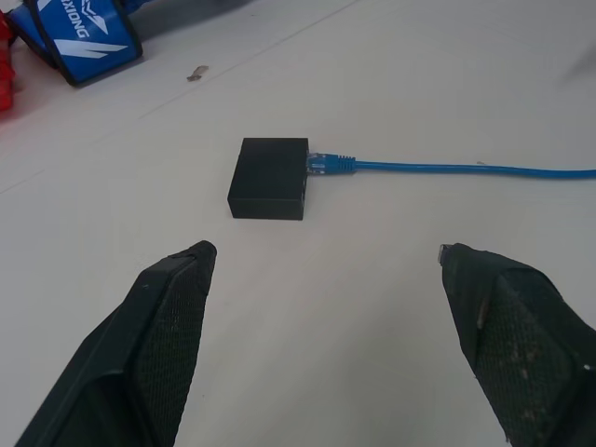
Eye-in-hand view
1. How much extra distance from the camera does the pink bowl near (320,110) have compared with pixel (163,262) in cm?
I'd need a view that shows the pink bowl, and this one doesn't.
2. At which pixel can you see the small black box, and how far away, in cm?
(269,177), 22.5 cm
